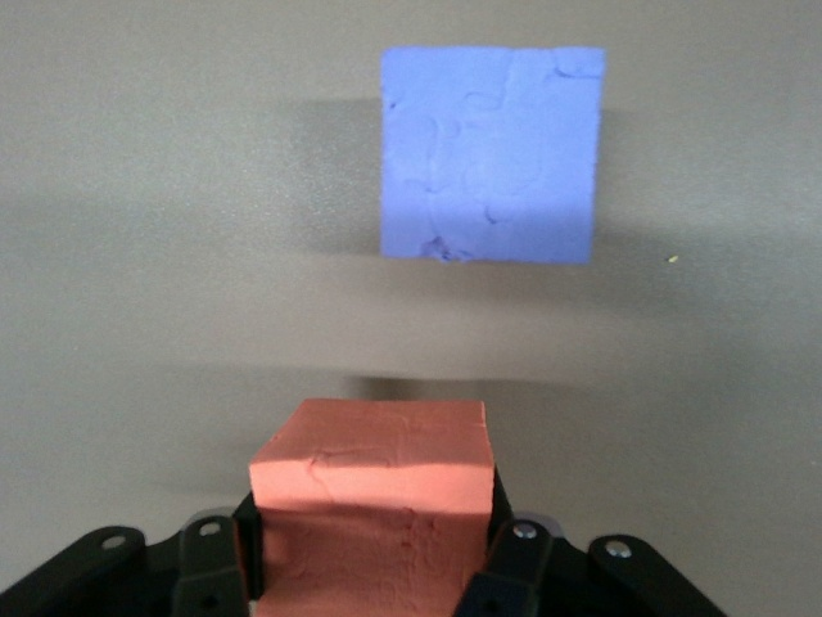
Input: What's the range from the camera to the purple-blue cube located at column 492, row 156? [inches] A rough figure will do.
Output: approximately 6 in
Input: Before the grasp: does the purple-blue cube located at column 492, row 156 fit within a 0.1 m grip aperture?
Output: yep
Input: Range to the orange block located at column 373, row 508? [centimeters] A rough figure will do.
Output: approximately 12 cm
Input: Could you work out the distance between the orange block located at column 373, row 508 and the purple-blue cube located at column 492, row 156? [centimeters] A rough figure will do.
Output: approximately 10 cm
